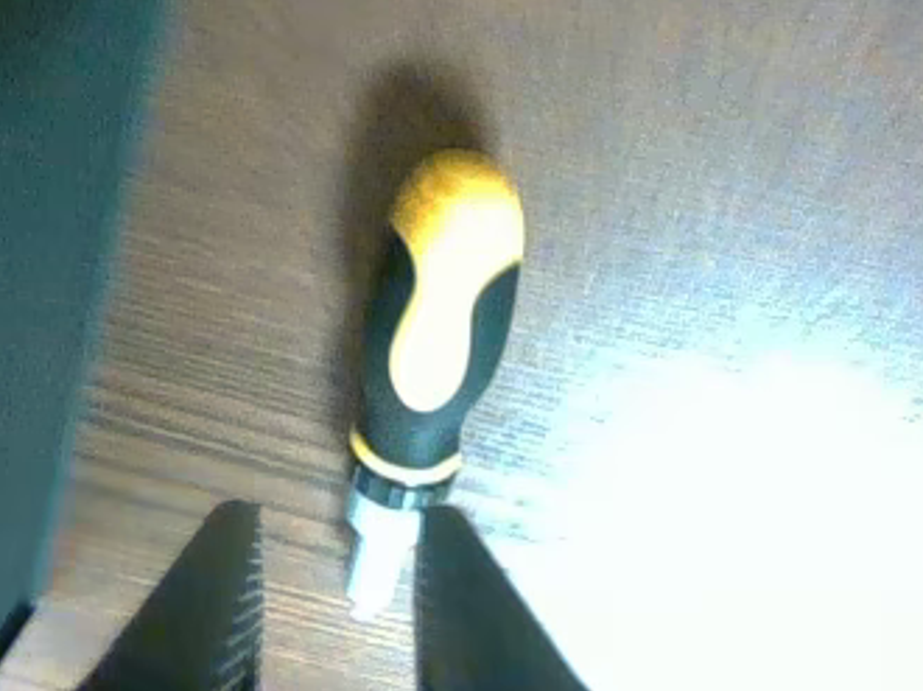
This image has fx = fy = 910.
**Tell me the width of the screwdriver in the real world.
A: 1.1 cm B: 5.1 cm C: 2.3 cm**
C

